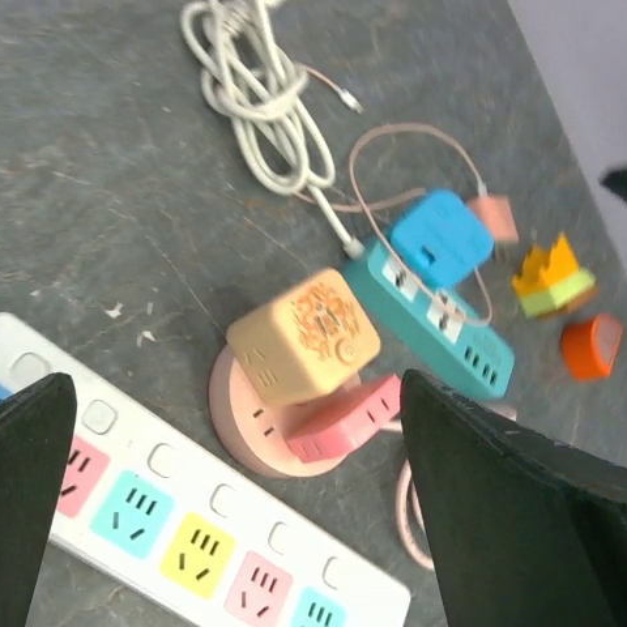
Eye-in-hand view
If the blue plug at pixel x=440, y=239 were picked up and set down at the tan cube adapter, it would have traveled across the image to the left.
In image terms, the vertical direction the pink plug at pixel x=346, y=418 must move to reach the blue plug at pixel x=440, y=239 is up.
